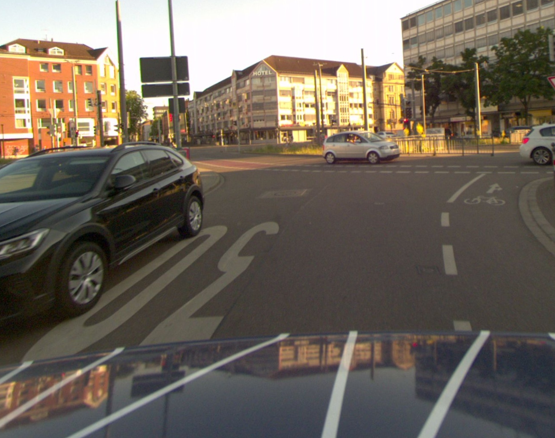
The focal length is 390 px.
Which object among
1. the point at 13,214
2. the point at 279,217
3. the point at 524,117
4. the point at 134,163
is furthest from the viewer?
the point at 524,117

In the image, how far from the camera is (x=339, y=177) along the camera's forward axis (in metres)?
13.9

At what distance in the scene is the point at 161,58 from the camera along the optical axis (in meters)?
14.9

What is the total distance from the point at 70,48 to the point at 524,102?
7620cm

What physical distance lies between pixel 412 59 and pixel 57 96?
60.6 m

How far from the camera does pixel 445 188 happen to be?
9506 millimetres

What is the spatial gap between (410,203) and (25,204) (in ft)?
20.6

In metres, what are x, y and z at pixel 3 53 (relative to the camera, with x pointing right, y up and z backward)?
(-42.55, 26.72, -67.41)

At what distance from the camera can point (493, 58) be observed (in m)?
41.5

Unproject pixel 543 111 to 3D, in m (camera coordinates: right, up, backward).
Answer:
(28.34, 10.91, -35.81)

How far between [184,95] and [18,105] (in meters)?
68.4

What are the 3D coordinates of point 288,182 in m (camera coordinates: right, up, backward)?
(0.44, 1.23, -13.53)

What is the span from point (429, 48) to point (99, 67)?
59033 millimetres

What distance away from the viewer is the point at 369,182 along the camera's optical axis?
1137 centimetres

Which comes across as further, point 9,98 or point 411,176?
point 9,98

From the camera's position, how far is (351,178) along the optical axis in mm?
12778

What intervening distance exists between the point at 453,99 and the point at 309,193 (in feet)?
159

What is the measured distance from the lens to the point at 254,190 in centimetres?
1233

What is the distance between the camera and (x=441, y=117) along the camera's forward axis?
4962 cm

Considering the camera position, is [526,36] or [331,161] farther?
[526,36]

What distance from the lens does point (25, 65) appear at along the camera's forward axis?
69089 millimetres

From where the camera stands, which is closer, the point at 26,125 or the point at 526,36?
the point at 526,36

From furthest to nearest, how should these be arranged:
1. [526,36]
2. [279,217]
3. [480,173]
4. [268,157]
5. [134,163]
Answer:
[526,36] → [268,157] → [480,173] → [279,217] → [134,163]
